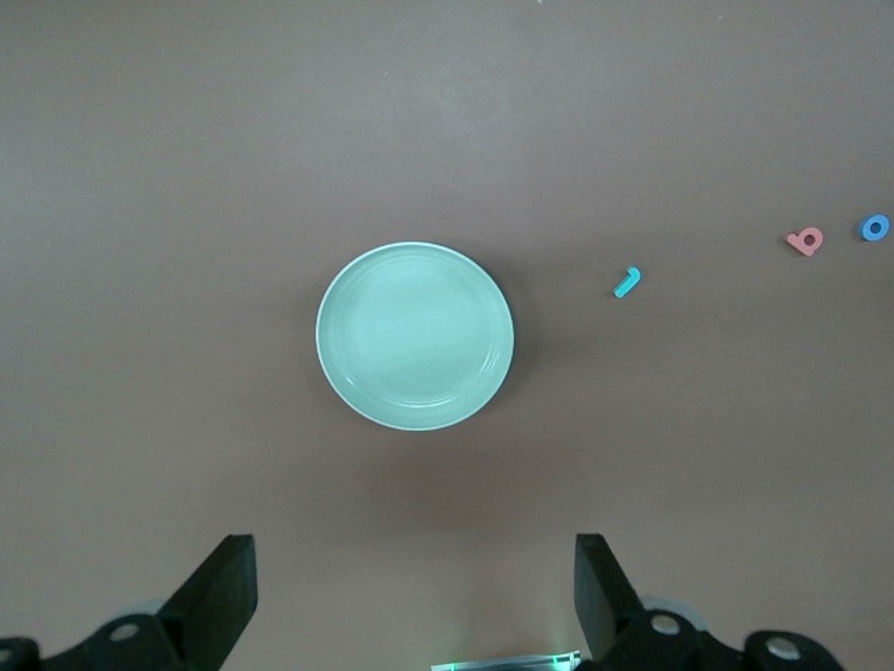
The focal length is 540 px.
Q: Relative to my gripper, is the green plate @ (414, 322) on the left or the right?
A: left
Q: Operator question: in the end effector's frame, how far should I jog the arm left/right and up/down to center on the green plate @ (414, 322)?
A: left by 1.1 inches, then up by 1.9 inches
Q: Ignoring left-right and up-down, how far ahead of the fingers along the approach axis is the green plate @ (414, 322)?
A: 15.7 inches
